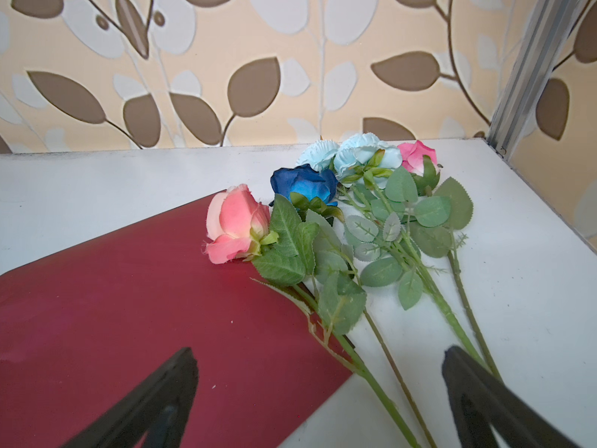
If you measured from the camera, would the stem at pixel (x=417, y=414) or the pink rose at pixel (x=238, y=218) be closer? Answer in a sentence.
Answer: Looking at the stem at pixel (x=417, y=414) and the pink rose at pixel (x=238, y=218), what sits nearer the lens is the stem.
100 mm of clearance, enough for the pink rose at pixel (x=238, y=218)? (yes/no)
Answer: yes
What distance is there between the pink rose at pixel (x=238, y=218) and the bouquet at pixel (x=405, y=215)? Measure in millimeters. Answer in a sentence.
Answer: A straight line from the pink rose at pixel (x=238, y=218) to the bouquet at pixel (x=405, y=215) would be 168 mm long.
